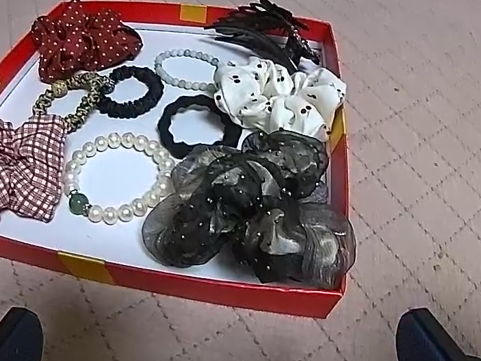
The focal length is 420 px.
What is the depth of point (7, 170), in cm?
22.6
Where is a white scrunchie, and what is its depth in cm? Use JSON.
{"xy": [259, 94], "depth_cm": 26.8}
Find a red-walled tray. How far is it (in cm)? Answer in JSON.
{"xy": [153, 277], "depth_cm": 20.0}
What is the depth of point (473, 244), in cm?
24.2
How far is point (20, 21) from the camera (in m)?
0.408
